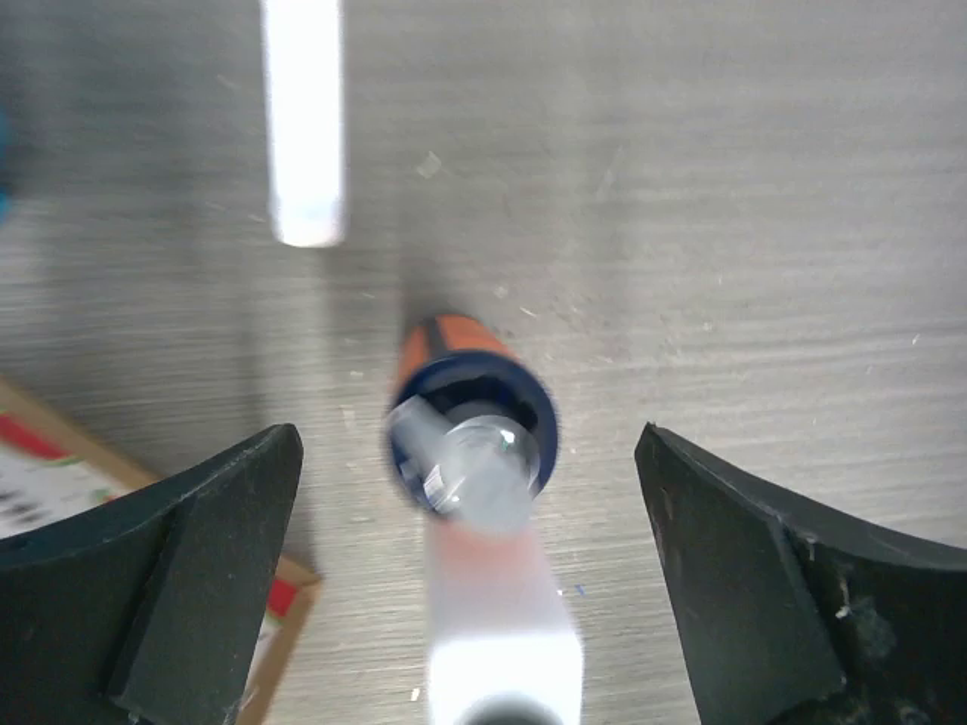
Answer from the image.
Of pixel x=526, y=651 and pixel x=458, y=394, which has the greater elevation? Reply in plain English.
It's pixel x=526, y=651.
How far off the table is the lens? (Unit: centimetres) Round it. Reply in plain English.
The camera is at 31 centimetres.
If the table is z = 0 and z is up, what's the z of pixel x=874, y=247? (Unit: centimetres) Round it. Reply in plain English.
Its height is 0 centimetres.
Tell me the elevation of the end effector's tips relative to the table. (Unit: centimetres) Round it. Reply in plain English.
The tips are 17 centimetres up.
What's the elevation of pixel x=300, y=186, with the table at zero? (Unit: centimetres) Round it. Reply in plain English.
It's 2 centimetres up.
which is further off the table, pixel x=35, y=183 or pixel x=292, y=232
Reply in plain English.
It's pixel x=292, y=232.
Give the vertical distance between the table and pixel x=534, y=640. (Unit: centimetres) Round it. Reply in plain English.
Its height is 16 centimetres.
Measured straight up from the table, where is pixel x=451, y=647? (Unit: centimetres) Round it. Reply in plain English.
It's 16 centimetres up.
